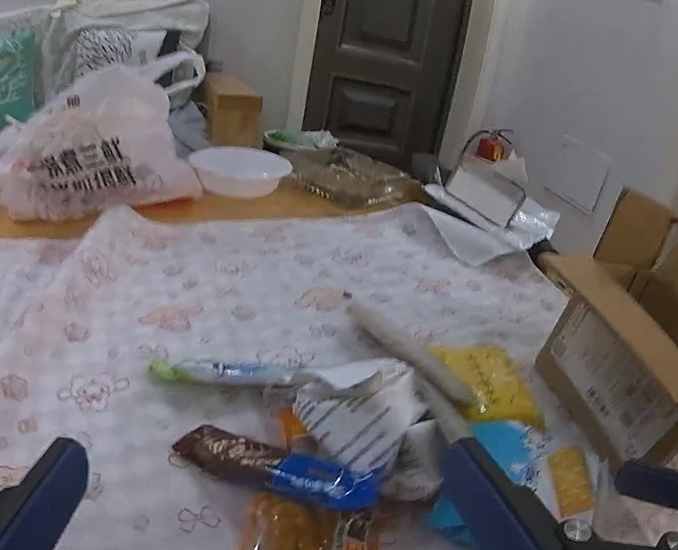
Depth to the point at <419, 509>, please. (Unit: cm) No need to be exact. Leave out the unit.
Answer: 22
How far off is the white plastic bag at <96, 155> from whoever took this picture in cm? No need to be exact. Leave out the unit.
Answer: 37
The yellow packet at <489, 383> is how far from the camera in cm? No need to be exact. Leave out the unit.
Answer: 30
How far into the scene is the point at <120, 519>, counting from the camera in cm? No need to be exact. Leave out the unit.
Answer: 17
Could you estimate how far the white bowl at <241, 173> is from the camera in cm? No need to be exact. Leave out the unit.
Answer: 55
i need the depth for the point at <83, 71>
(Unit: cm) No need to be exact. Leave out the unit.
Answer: 120
